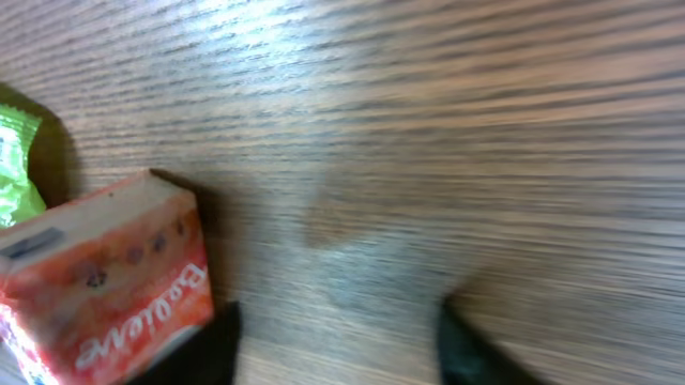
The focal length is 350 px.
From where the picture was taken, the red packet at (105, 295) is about 8.9cm away.
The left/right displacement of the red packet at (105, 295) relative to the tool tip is 6.0cm to the left.
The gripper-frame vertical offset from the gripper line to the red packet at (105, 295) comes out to 1.0cm up.
